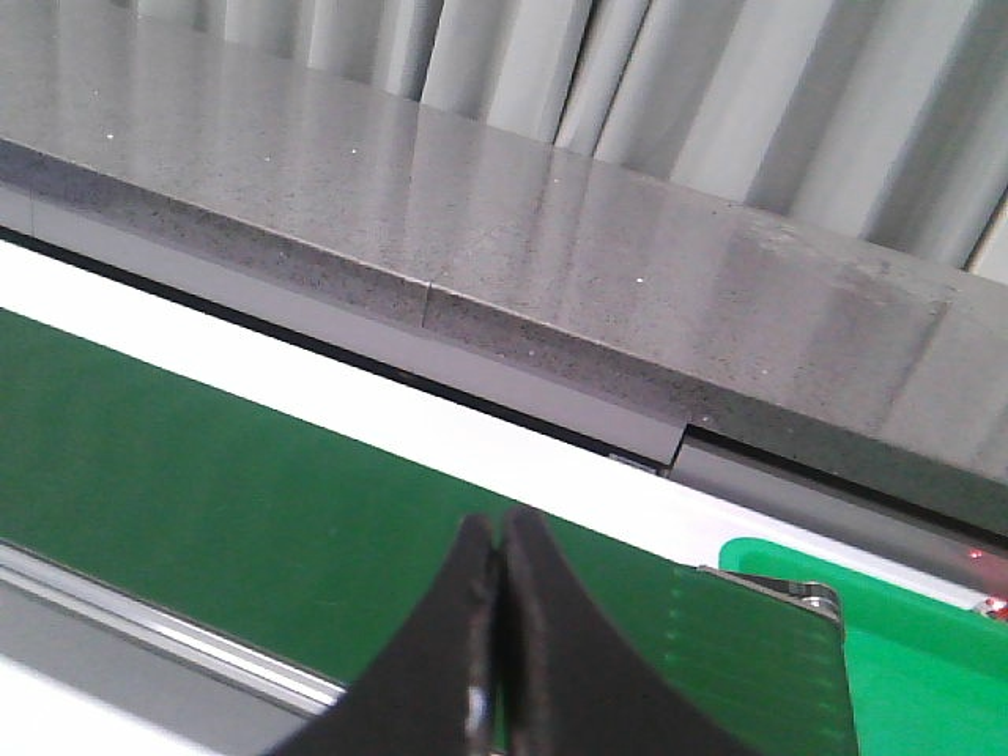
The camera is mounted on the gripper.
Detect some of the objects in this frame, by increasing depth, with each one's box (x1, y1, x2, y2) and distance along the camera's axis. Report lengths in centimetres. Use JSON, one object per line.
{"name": "dark green board", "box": [0, 310, 852, 756], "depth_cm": 36.7}
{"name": "green plastic tray", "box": [720, 539, 1008, 756], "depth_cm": 48.6}

